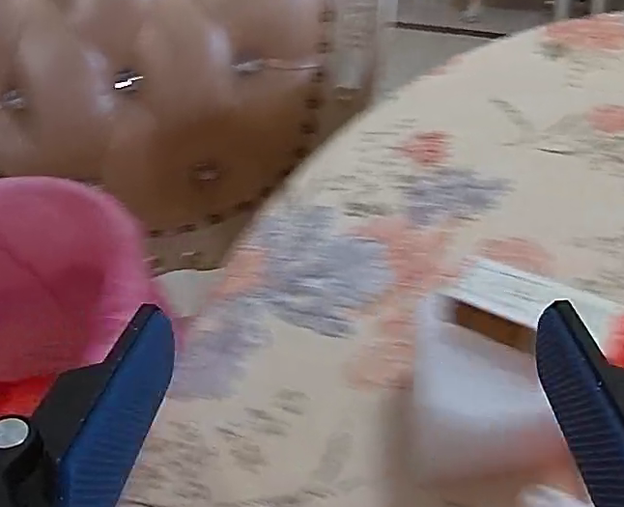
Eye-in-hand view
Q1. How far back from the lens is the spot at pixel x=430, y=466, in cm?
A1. 23.3 centimeters

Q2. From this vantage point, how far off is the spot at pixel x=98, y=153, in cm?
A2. 57.5 centimeters

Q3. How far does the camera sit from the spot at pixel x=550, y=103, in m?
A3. 0.474 meters

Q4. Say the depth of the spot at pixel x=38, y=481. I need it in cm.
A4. 7.3 centimeters

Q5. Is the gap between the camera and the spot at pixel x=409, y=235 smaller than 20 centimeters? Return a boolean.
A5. false

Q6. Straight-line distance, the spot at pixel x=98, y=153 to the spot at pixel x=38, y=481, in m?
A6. 0.549 meters

